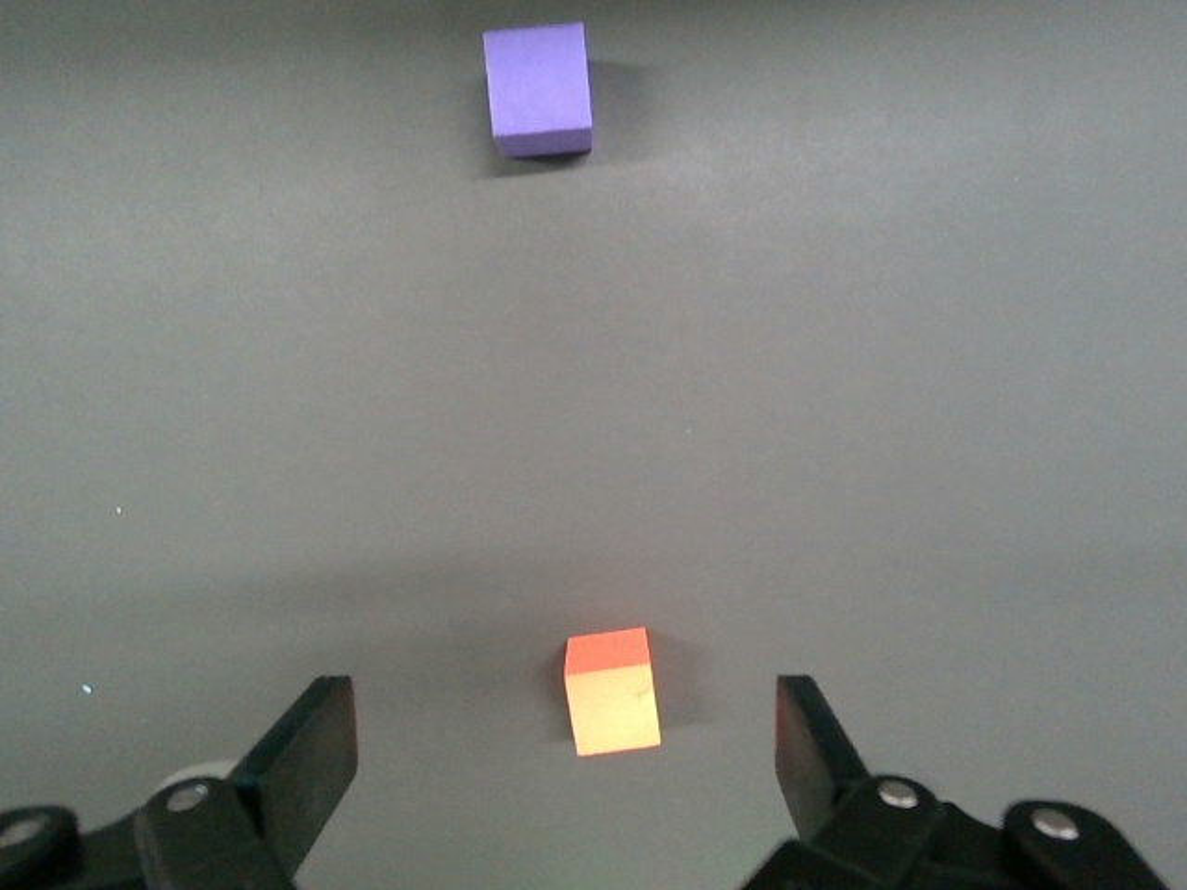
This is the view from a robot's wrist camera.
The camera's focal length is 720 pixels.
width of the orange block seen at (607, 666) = 6.0 centimeters
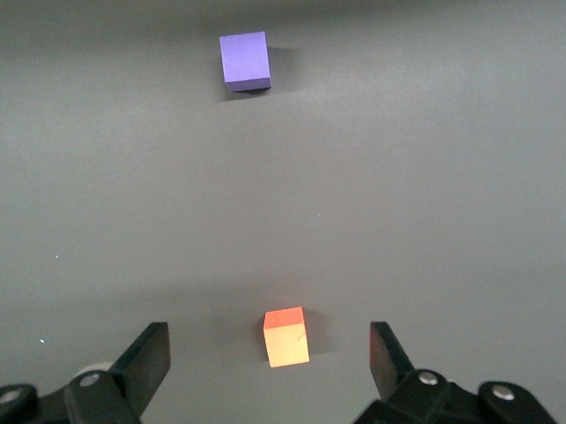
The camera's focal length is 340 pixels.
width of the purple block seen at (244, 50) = 6.0 centimeters
